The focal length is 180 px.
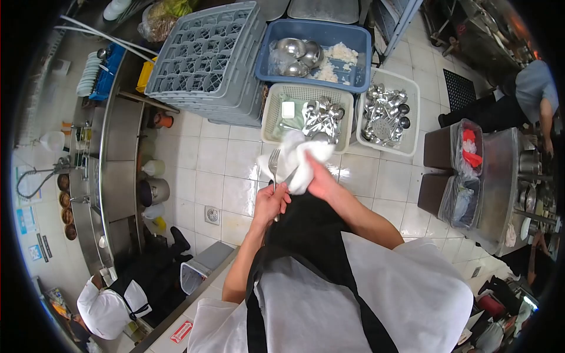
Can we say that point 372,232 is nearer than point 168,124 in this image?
Yes

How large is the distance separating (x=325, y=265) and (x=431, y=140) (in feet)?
4.66

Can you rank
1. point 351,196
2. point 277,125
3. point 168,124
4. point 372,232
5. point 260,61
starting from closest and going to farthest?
point 372,232
point 351,196
point 260,61
point 277,125
point 168,124

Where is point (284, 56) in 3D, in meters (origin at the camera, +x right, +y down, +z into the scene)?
(-0.031, -0.558, 0.735)

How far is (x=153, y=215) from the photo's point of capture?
1427 millimetres

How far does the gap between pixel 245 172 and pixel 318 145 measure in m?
1.05

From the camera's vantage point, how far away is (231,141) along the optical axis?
145.1 centimetres

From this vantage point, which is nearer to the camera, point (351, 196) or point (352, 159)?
point (351, 196)

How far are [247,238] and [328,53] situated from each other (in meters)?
0.98

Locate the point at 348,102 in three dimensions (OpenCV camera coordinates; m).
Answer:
(0.264, -0.326, 0.755)

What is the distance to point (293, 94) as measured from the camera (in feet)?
2.82

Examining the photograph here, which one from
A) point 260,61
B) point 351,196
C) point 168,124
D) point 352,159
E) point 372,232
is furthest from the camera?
point 168,124

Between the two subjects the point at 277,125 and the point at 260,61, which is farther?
the point at 277,125

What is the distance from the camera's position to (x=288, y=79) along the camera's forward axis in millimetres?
750

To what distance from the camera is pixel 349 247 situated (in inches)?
11.81

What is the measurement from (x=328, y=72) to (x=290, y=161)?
0.63m

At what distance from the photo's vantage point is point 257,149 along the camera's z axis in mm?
1403

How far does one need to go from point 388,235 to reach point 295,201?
0.37 meters

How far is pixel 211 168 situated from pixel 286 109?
3.232 ft

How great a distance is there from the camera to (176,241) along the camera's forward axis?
1.60 meters

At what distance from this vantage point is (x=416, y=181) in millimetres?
1237

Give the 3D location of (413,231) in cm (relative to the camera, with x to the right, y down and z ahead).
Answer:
(107.9, 50.7, 127.9)

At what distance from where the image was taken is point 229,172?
1474mm
